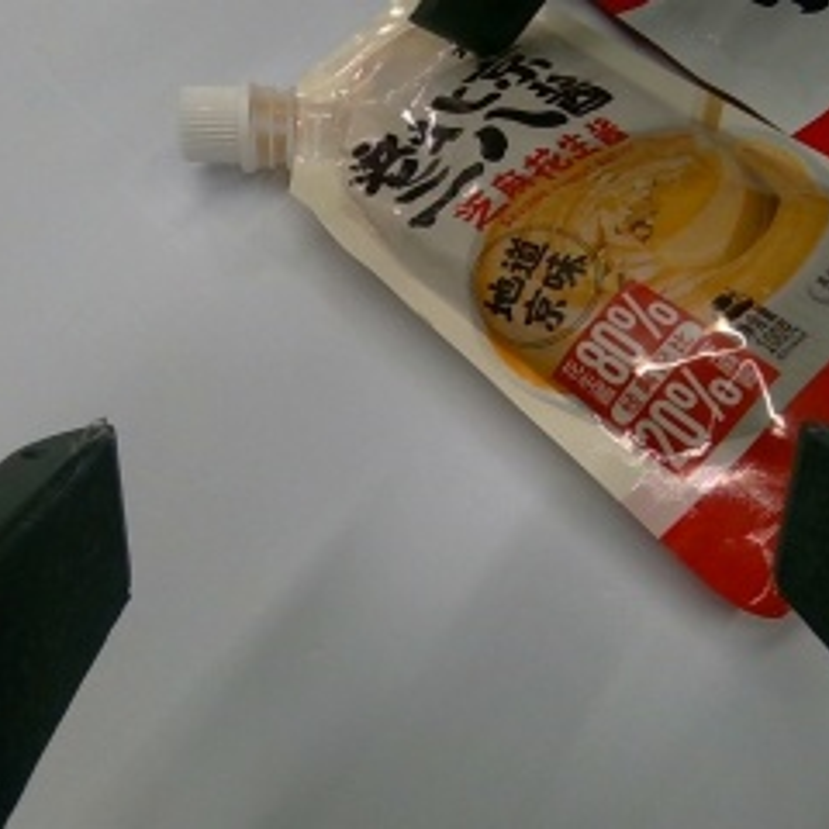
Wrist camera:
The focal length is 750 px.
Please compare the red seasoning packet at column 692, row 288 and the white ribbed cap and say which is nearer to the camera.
the red seasoning packet
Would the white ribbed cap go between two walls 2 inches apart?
yes
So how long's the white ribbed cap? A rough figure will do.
1 inch
